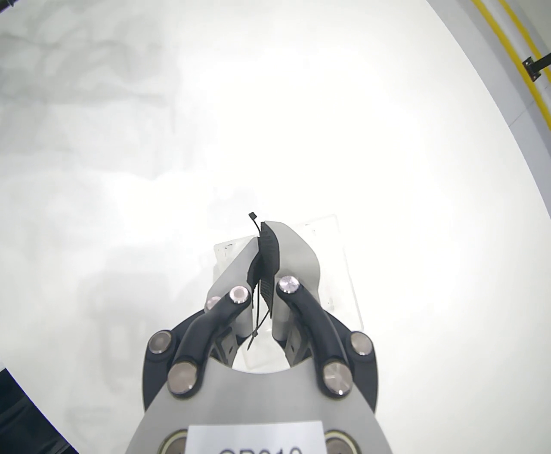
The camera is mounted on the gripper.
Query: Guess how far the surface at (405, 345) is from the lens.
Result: Maybe 20.2cm.
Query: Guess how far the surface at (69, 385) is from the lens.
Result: Maybe 17.0cm.
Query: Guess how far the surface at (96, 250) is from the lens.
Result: Maybe 17.6cm.
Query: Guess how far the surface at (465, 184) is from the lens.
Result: Maybe 21.1cm.
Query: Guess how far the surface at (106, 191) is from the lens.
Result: Maybe 17.7cm.
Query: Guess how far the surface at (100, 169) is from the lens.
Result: Maybe 17.7cm.
